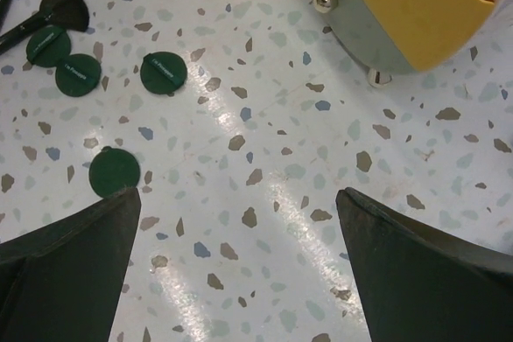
Were the dark green round disc located at [113, 169] exchanged with an item placed at the very middle of the picture, in which direction, right or left, would the item be carried?
Left
Tapping the dark green round disc located at [113, 169] on its right edge sends it which way, toward the centre or away from the centre of the image?
Away from the centre
Taking the gripper as zero, is the chrome knob located at [325, 1]'s sideways error toward the camera's right or left?
Right
Poking the yellow drawer located at [424, 5] so it moves toward the image's vertical centre line: left or right side?
Right
